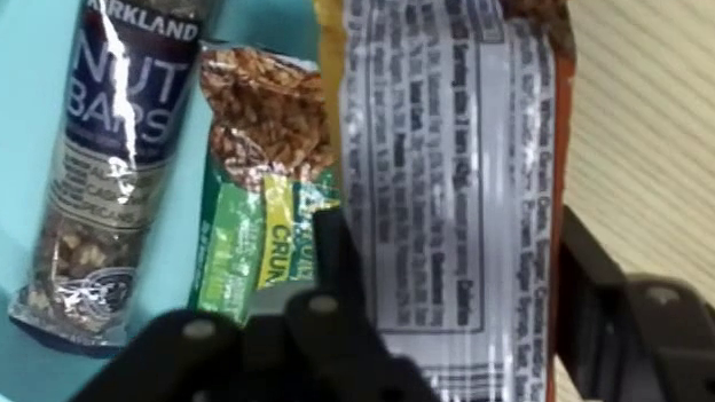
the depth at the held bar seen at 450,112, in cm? Approx. 14.1 centimeters
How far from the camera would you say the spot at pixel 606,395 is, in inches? Approx. 5.4 inches
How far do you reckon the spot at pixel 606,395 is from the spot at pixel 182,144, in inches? Approx. 5.9 inches
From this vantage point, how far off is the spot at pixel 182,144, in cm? Approx. 24.6 centimeters
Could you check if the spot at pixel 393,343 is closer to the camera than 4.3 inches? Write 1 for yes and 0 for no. 0
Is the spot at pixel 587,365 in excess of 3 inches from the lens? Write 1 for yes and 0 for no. 1
